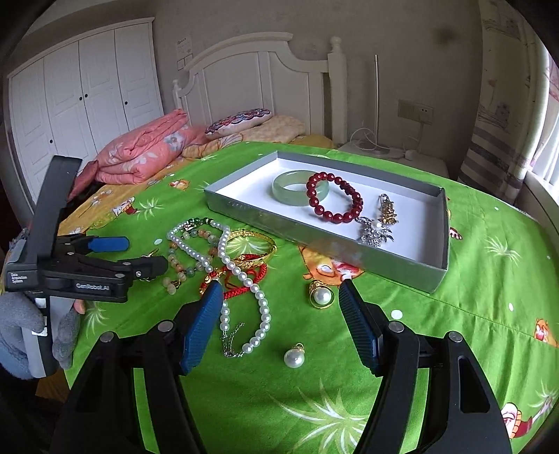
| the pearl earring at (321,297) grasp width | 19 mm |
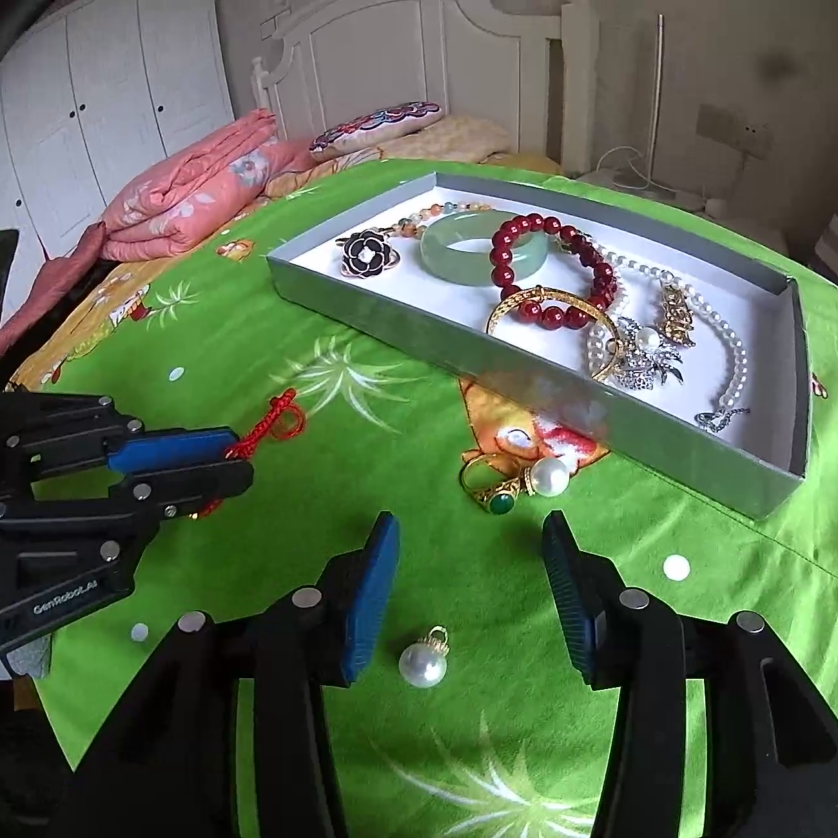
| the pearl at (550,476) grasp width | 14 mm |
